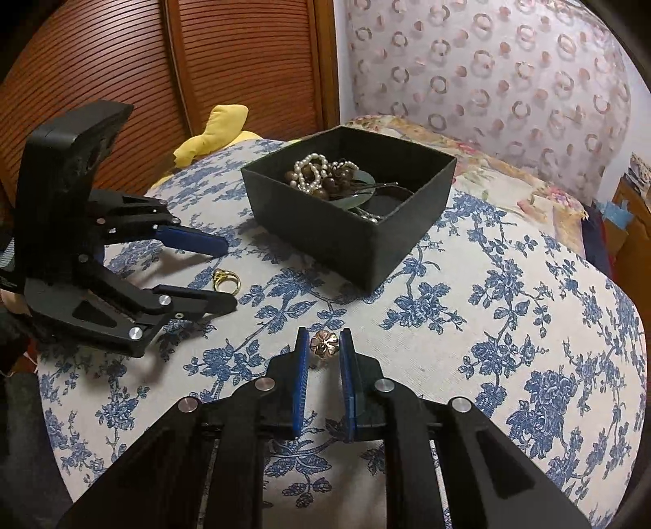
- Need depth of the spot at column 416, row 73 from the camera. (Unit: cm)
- 136 centimetres
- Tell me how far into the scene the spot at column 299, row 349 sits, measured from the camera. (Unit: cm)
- 10 centimetres
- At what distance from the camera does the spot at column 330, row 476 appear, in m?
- 0.09 metres
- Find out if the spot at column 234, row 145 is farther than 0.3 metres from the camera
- yes
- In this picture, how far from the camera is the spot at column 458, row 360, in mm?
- 126 millimetres
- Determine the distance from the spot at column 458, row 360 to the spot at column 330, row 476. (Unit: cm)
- 10 centimetres
